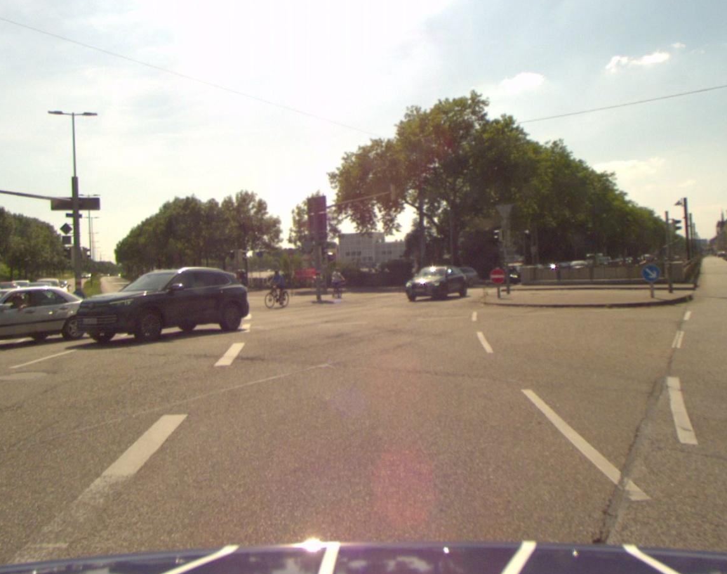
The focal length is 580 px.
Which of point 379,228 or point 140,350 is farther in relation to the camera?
point 379,228

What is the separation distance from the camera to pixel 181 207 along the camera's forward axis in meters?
49.5

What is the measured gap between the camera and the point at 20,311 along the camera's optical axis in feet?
44.4

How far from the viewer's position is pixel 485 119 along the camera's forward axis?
174 feet

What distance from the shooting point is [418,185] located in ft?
163

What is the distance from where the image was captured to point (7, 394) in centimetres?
750

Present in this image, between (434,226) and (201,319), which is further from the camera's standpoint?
(434,226)

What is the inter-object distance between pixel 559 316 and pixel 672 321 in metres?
3.01

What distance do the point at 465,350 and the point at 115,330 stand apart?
7221 mm

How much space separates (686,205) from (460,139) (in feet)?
70.2

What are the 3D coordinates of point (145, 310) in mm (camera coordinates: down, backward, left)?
(495, -12374, 4780)

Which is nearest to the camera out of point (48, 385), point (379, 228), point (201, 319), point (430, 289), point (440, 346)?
point (48, 385)

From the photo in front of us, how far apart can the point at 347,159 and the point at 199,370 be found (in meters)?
45.8

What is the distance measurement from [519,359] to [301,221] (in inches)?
1546

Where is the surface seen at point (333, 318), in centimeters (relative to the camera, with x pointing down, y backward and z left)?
(102, -1968, 109)

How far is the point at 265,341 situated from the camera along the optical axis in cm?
1285

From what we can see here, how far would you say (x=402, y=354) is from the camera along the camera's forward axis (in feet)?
34.4

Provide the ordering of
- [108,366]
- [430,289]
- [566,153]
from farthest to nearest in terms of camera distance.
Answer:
[566,153] → [430,289] → [108,366]

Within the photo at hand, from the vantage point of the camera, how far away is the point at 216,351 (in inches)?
448

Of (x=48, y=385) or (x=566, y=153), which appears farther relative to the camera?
(x=566, y=153)

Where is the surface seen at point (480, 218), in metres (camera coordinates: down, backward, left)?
(-7.22, -60.49, -11.96)

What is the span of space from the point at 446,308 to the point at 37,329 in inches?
582

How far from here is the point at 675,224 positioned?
25135 millimetres
